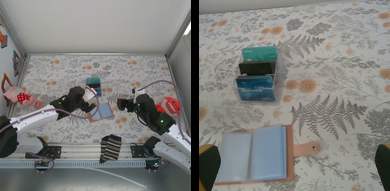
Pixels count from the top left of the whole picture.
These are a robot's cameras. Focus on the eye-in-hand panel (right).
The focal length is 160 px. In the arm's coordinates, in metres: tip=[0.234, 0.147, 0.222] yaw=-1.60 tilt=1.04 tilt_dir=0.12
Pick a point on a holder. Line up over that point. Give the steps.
Holder: at (254, 157)
Going straight down, the gripper lands at: (327, 179)
Offset right in the picture ≈ -0.134 m
Offset up in the picture ≈ 0.040 m
Picture right, in the arm's axes = (cos(yaw), sin(yaw)) = (cos(-1.60), sin(-1.60)) = (-0.029, -1.000)
Picture up, in the arm's axes = (-sin(yaw), cos(yaw)) = (1.000, -0.029)
Move = offset right × picture right + offset up × picture up = -0.134 × (-0.029, -1.000) + 0.040 × (1.000, -0.029) = (0.044, 0.133) m
New position = tip + move = (0.234, 0.147) + (0.044, 0.133) = (0.278, 0.280) m
Length of the move = √(0.044² + 0.133²) = 0.140 m
Lined up to begin with (within 0.02 m)? 0.140 ≥ 0.02, so no
